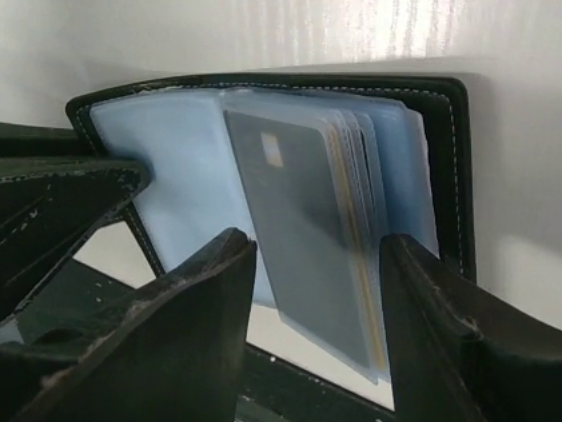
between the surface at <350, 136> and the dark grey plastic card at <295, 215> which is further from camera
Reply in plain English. The dark grey plastic card at <295, 215> is the farther one.
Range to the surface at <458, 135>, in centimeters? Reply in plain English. The camera is 13.8 centimetres from the surface at <458, 135>.
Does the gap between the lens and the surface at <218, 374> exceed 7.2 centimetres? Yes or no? Yes.
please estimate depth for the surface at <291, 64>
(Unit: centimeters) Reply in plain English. It's 16.5 centimetres away.
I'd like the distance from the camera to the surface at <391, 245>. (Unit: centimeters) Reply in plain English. 12.7 centimetres from the camera.
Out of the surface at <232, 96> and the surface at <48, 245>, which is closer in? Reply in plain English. The surface at <232, 96> is the nearer one.
